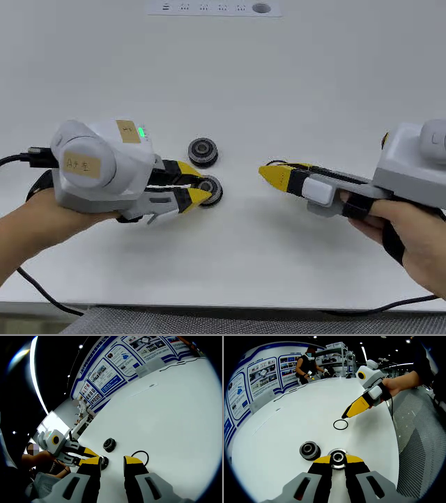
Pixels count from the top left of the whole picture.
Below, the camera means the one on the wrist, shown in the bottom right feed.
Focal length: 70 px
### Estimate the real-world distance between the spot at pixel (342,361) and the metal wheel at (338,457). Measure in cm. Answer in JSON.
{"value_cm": 236.6}

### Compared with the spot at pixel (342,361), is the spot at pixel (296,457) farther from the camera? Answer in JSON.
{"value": false}

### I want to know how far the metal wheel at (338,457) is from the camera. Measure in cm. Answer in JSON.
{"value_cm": 12.9}

